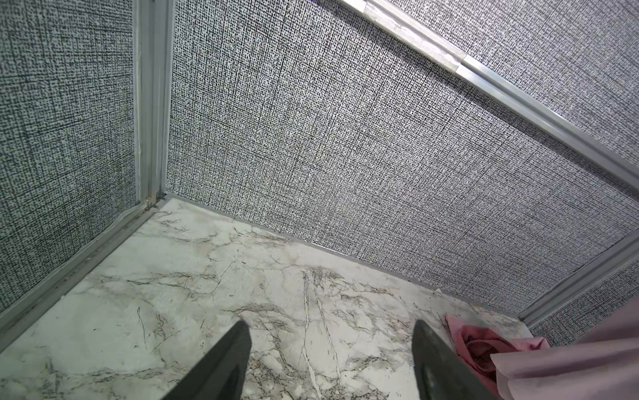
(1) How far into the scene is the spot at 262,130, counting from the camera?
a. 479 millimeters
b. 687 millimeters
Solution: a
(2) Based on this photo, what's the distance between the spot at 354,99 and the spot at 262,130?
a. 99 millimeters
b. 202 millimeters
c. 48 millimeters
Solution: b
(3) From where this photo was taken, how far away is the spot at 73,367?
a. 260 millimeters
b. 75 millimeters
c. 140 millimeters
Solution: a
